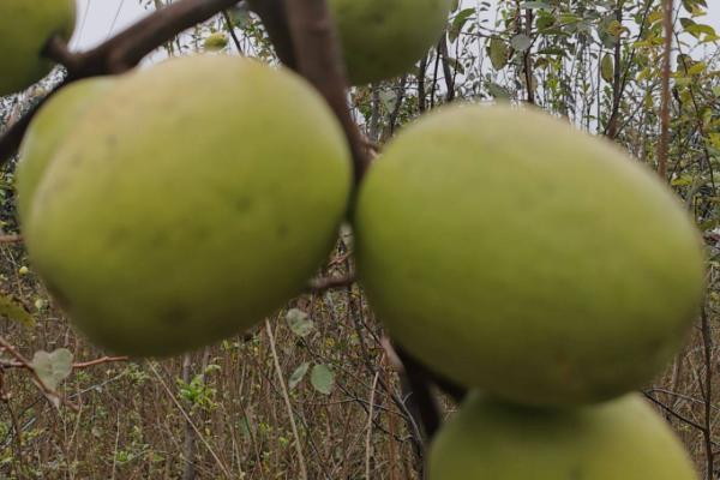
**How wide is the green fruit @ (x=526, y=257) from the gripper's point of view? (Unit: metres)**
Something like 0.06 metres.

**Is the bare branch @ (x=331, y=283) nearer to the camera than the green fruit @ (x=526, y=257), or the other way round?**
The green fruit.

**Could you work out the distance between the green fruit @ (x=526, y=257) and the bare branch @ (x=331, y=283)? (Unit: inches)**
Just about 3 inches.

